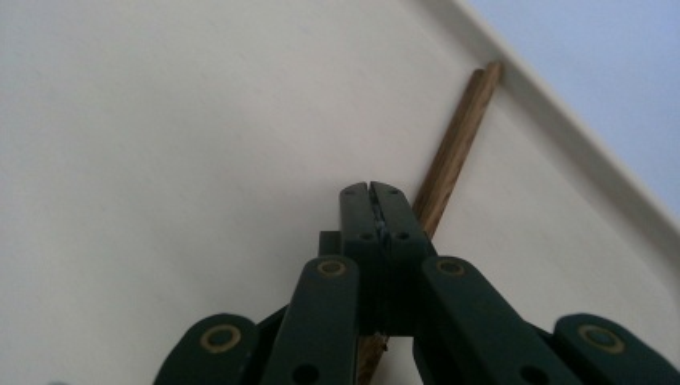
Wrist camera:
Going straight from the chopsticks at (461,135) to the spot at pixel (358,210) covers 4.8 cm.
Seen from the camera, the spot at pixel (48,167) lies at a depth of 12.4 cm.
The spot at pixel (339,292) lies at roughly 6.4 cm from the camera.
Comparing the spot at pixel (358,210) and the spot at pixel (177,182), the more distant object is the spot at pixel (177,182).
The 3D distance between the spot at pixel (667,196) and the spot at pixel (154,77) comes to 17.5 cm.
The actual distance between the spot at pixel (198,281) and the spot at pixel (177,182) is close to 3.5 cm.
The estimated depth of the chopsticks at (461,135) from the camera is 11.1 cm.
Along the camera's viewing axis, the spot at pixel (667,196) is 11.0 cm out.
